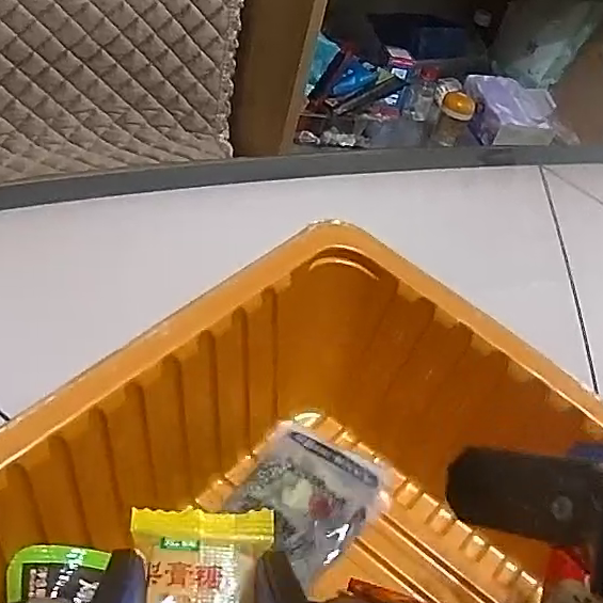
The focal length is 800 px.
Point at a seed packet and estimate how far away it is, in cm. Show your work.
Pixel: (320, 491)
Opposite edges: (261, 454), (353, 537)
Size in the image = sqrt((353 - 261)^2 + (537 - 454)^2) = 124 px
Actual size: about 4.2 cm
Distance = focal length * actual size / size in the image = 800 * 4.2 / 124 = 27.1 cm
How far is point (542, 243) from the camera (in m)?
0.426
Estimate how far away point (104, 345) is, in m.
0.327
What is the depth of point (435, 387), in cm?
28.0
